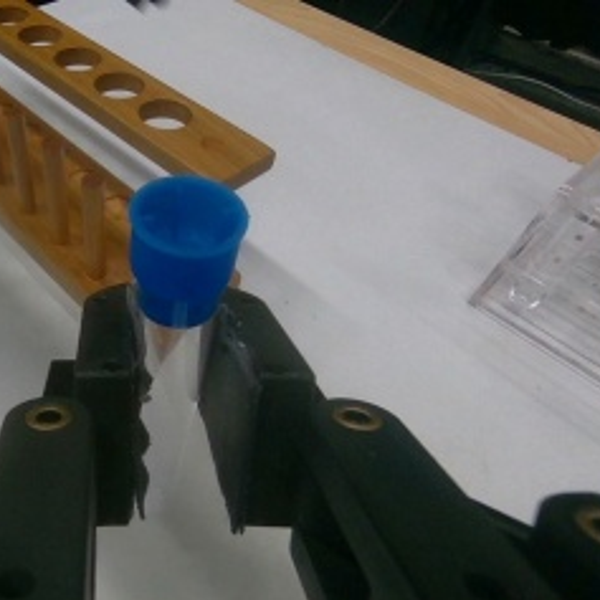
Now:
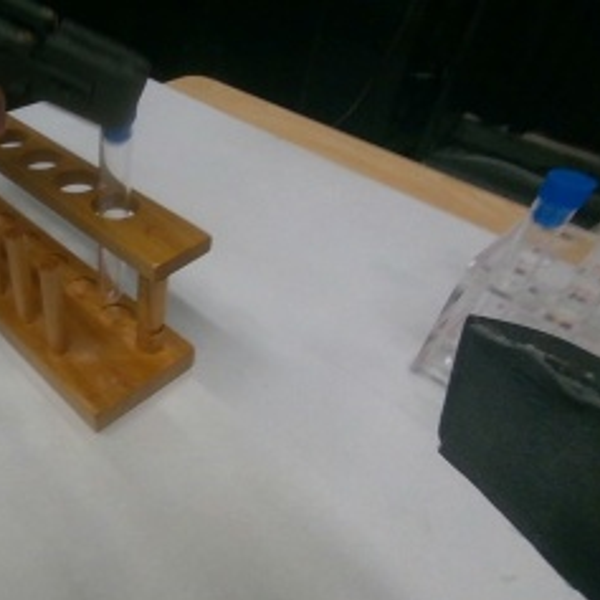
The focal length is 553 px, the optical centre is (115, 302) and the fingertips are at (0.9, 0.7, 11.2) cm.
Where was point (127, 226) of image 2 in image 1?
[181, 138]
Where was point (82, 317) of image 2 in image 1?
[118, 239]
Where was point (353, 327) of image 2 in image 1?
[407, 255]
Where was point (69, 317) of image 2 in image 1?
[106, 239]
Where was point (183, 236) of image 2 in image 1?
[245, 151]
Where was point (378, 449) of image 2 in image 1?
[434, 385]
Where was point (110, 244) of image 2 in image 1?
[161, 157]
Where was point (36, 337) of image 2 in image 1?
[71, 260]
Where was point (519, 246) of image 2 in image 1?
out of view
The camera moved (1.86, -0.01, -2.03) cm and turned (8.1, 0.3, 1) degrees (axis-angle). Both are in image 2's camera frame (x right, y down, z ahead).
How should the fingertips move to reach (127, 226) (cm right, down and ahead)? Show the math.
Match in image 1: (181, 138)
Lens distortion: small
Corrected for the turn = (181, 138) rotated by (-8.1, -0.3, -1) degrees = (174, 219)
Disparity in x = 174 - 127 = 47 px
Pixels from centre = 174 - 115 = 59 px
Depth = (focal length * move right - pixels from centre * move ahead) / disparity = (553 * 1.86 - 59 * (-2.03)) / 47 = (1028.58 - (-119.77)) / 47 = 1148.35 / 47 = 24.4 cm
Right of the camera = (x - centre x) * depth / focal length = (127 - 115) * 24.4 / 553 = 0.5 cm
Down from the camera = (y - centre y) * depth / focal length = (226 - 302) * 24.4 / 553 = -3.4 cm
Offset = (right, down, depth) - fingertips = (0.5, -3.4, 24.4) - (0.9, 0.7, 11.2) = (-0.4, -4.1, 13.2) cm
Between the fingers? no
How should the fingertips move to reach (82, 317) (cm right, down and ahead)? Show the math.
Match in image 1: (118, 239)
Lens distortion: small
Corrected for the turn = (118, 239) rotated by (-8.1, -0.3, -1) degrees = (115, 317)
Disparity in x = 115 - 82 = 33 px
Pixels from centre = 115 - 115 = 0 px
Depth = (focal length * move right - pixels from centre * move ahead) / disparity = (553 * 1.86 - 0 * (-2.03)) / 33 = (1028.58 - 0) / 33 = 1028.58 / 33 = 31.2 cm
Right of the camera = (x - centre x) * depth / focal length = (82 - 115) * 31.2 / 553 = -1.9 cm
Down from the camera = (y - centre y) * depth / focal length = (317 - 302) * 31.2 / 553 = 0.8 cm
Offset = (right, down, depth) - fingertips = (-1.9, 0.8, 31.2) - (0.9, 0.7, 11.2) = (-2.8, 0.1, 20.0) cm
Between the fingers? no
